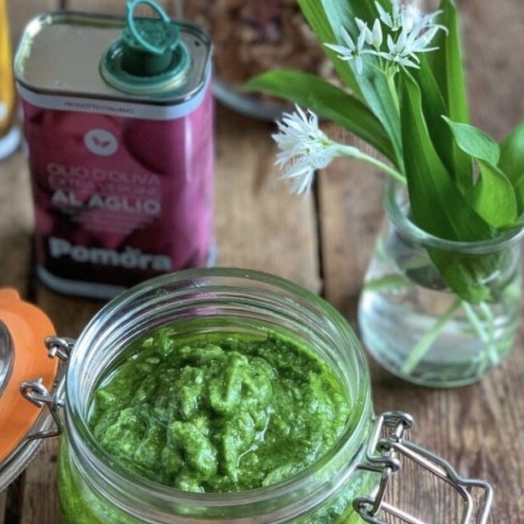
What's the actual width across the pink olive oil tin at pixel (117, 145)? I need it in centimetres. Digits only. 6.8
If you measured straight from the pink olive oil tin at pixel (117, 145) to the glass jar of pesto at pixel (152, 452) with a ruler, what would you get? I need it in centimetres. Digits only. 13.4
